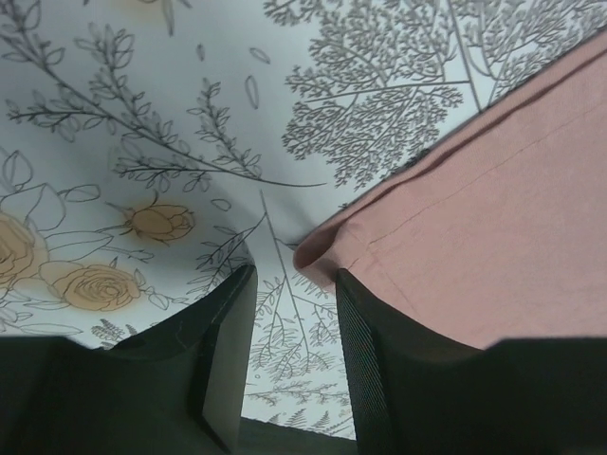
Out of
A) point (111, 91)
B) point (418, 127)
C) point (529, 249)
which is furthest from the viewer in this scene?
point (529, 249)

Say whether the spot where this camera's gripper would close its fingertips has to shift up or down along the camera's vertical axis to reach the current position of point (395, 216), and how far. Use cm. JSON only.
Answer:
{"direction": "up", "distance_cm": 2.4}

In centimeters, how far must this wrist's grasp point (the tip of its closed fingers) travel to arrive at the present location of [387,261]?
4.7

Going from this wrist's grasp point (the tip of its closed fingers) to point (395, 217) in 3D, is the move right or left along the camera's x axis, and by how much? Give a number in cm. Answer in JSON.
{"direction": "right", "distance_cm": 4.1}

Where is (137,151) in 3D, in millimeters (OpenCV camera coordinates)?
(-43, -22, 101)

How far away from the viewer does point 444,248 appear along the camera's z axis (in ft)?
0.57

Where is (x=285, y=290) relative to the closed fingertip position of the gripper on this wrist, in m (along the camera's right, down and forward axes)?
(-0.003, 0.008, 0.016)

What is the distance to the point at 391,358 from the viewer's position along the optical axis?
64 mm

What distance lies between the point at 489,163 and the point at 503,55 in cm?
4.1

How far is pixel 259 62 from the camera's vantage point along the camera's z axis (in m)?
0.09

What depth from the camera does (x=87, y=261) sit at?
124 mm

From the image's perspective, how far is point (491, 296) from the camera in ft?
0.73

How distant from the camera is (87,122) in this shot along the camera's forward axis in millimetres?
92

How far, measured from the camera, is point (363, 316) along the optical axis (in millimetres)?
93

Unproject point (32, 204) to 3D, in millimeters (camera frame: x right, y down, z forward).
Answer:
(-74, -8, 104)

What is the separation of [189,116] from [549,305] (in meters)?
0.27

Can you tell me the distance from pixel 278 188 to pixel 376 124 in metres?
0.04

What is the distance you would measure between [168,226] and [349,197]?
6.4cm

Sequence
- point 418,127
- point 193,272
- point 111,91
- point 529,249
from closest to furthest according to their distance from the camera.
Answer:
point 111,91
point 418,127
point 193,272
point 529,249

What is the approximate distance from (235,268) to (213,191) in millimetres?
40

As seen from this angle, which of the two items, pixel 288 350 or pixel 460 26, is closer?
pixel 460 26

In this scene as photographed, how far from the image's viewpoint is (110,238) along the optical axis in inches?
4.71

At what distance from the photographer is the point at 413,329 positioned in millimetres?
86

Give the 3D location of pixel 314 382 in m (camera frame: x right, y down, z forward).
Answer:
(0.012, 0.102, 0.250)

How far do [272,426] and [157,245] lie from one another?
224 mm

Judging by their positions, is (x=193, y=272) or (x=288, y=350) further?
(x=288, y=350)
